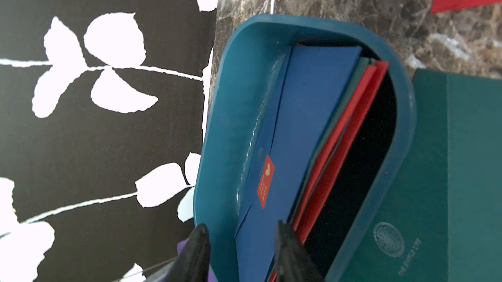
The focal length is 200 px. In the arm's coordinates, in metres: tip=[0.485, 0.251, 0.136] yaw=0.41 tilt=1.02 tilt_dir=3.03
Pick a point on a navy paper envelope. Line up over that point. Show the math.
Navy paper envelope: pixel (320, 68)
Going straight down, the gripper lands at: (308, 203)
Error right in the picture: about -0.003 m
Error up in the picture: about 0.079 m
Picture right, in the arm's axes = (cos(yaw), sin(yaw)) = (cos(0.41), sin(0.41)) = (0.917, 0.399)
Picture up, in the arm's axes = (-sin(yaw), cos(yaw)) = (-0.399, 0.917)
Move = error right * picture right + error up * picture up = -0.003 * (0.917, 0.399) + 0.079 * (-0.399, 0.917) = (-0.034, 0.071) m
Target = tip + move = (0.485, 0.251) + (-0.034, 0.071) = (0.451, 0.322) m
Distance to move = sqrt((-0.034)^2 + 0.071^2) = 0.079 m
Already lined up (within 0.02 m)? 0.079 >= 0.02, so no
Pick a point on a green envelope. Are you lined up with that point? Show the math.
Green envelope: pixel (449, 236)
Going straight down, the gripper lands at: (308, 203)
Error right in the picture: about 0.050 m
Error up in the picture: about -0.017 m
Picture right, in the arm's axes = (cos(yaw), sin(yaw)) = (cos(0.41), sin(0.41)) = (0.917, 0.399)
Picture up, in the arm's axes = (-sin(yaw), cos(yaw)) = (-0.399, 0.917)
Move = error right * picture right + error up * picture up = 0.050 * (0.917, 0.399) + (-0.017) * (-0.399, 0.917) = (0.053, 0.004) m
Target = tip + move = (0.485, 0.251) + (0.053, 0.004) = (0.538, 0.255) m
Distance to move = sqrt(0.053^2 + 0.004^2) = 0.053 m
Lined up (within 0.02 m)? 0.053 >= 0.02, so no
